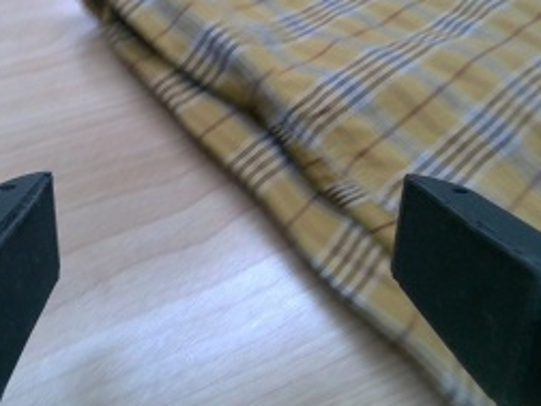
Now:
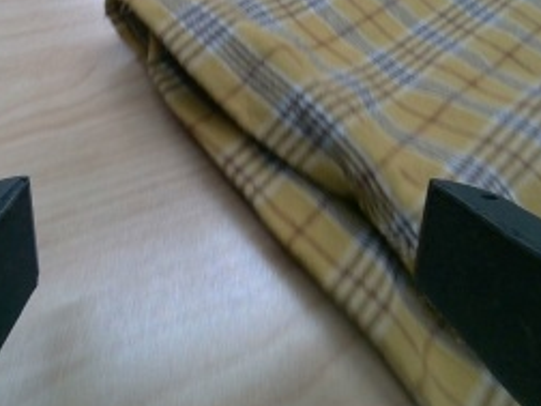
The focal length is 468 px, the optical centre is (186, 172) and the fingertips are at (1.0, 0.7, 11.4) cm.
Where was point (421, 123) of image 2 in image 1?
[310, 58]
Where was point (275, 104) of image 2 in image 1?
[190, 40]
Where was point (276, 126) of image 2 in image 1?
[192, 55]
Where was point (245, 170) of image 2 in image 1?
[172, 89]
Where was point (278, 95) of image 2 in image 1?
[191, 34]
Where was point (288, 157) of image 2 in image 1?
[203, 78]
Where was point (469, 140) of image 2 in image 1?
[342, 64]
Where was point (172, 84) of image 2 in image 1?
[121, 37]
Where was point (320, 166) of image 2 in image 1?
[225, 82]
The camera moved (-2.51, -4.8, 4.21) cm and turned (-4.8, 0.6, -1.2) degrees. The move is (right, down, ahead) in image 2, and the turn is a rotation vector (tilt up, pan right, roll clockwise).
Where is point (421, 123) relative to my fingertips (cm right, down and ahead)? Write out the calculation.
Same point in image 1: (310, 58)
Lens distortion: small
Without the rotation = (310, 58) rotated by (4.8, -0.6, 1.2) degrees = (311, 19)
Shift in x = 311 - 421 = -110 px
Pixels from centre = 311 - 186 = 125 px
Depth = (focal length × move right - pixels from centre × move ahead) / shift = (468 × (-2.51) - 125 × 4.21) / (-110) = (-1174.68 - 526.25) / (-110) = -1700.93 / (-110) = 15.5 cm
Right of the camera = (x - centre x) × depth / focal length = (421 - 186) × 15.5 / 468 = 7.8 cm
Down from the camera = (y - centre y) × depth / focal length = (123 - 172) × 15.5 / 468 = -1.6 cm
Offset = (right, down, depth) - fingertips = (7.8, -1.6, 15.5) - (1.0, 0.7, 11.4) = (6.8, -2.3, 4.1) cm
Between the fingers? no
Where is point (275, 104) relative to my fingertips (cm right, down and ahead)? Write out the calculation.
Same point in image 1: (190, 40)
Lens distortion: small
Without the rotation = (190, 40) rotated by (4.8, -0.6, 1.2) degrees = (188, -3)
Shift in y = -3 - 104 = -107 px
Pixels from centre = -3 - 172 = -175 px
Depth = (focal length × move down - pixels from centre × move ahead) / shift = (468 × (-4.8) - (-175) × 4.21) / (-107) = (-2246.4 - (-736.75)) / (-107) = -1509.65 / (-107) = 14.1 cm
Right of the camera = (x - centre x) × depth / focal length = (275 - 186) × 14.1 / 468 = 2.7 cm
Down from the camera = (y - centre y) × depth / focal length = (104 - 172) × 14.1 / 468 = -2.0 cm
Offset = (right, down, depth) - fingertips = (2.7, -2.0, 14.1) - (1.0, 0.7, 11.4) = (1.7, -2.7, 2.7) cm
Between the fingers? no
